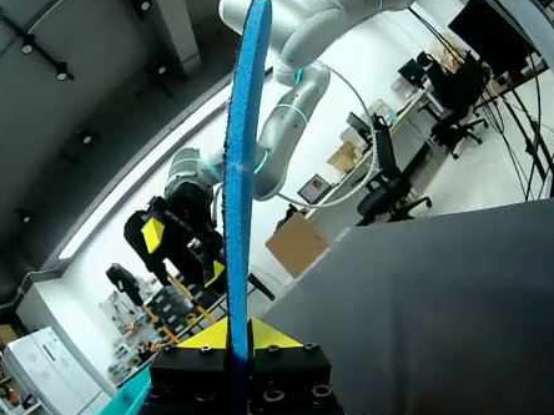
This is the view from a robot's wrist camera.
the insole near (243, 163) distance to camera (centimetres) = 7.5
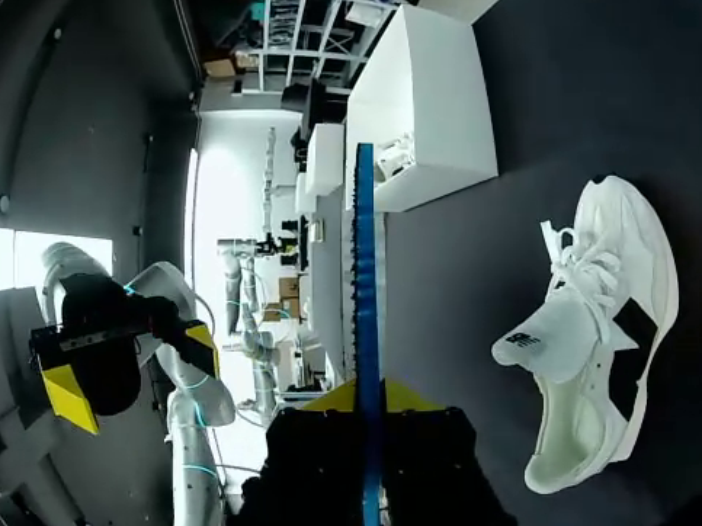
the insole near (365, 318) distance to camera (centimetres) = 10.1
